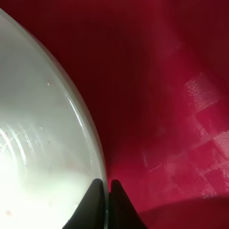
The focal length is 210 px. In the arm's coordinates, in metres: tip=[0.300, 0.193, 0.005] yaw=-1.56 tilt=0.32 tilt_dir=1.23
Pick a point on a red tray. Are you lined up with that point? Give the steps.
Red tray: pixel (171, 95)
Spot straight below the gripper: (112, 174)
Error right in the image ~ 0.025 m
Error up in the image ~ 0.044 m
Image right, in the arm's axes = (cos(yaw), sin(yaw)) = (cos(-1.56), sin(-1.56)) = (0.011, -1.000)
Image up, in the arm's axes = (-sin(yaw), cos(yaw)) = (1.000, 0.011)
Move = error right * image right + error up * image up = 0.025 * (0.011, -1.000) + 0.044 * (1.000, 0.011) = (0.044, -0.025) m
Goal = tip + move = (0.300, 0.193) + (0.044, -0.025) = (0.344, 0.168) m
Distance to move = sqrt(0.044**2 + (-0.025)**2) = 0.051 m
Lined up (within 0.02 m)? 0.051 >= 0.02, so no
